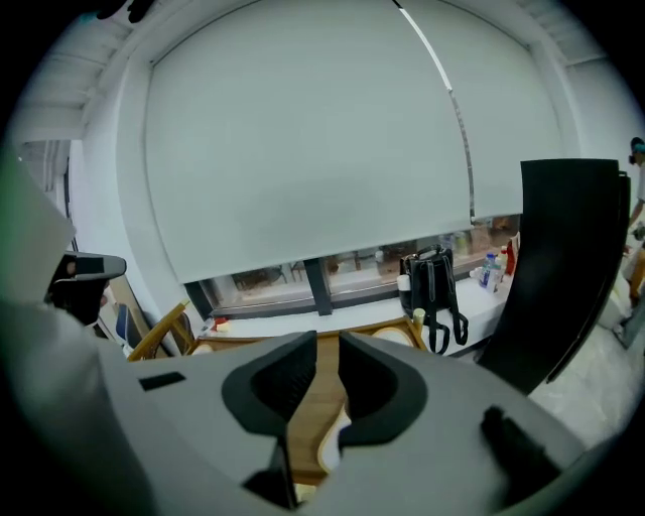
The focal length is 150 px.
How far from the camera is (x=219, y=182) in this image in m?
0.57

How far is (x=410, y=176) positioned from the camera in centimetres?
54.0

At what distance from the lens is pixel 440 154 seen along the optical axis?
1.624 ft

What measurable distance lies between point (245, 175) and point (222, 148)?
19.0cm

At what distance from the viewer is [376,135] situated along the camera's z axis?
0.49 metres

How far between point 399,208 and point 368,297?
519 millimetres

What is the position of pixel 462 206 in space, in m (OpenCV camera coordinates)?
(0.650, -0.245, 0.561)

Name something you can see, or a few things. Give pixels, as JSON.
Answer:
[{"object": "white slipper", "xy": [333, 440]}]

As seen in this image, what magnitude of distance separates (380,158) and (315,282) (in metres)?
0.63

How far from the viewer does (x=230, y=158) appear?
53.5cm

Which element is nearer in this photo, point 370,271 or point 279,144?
point 279,144

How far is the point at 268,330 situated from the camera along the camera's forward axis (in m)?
0.82

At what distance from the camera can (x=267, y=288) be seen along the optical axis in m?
1.16

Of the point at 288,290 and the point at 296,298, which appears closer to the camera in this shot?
the point at 296,298

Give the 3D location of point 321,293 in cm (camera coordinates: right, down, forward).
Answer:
(-2.0, 19.2, 78.6)

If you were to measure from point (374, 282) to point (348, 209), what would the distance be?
556 mm

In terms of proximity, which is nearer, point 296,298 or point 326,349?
point 326,349

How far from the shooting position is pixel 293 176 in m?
0.56
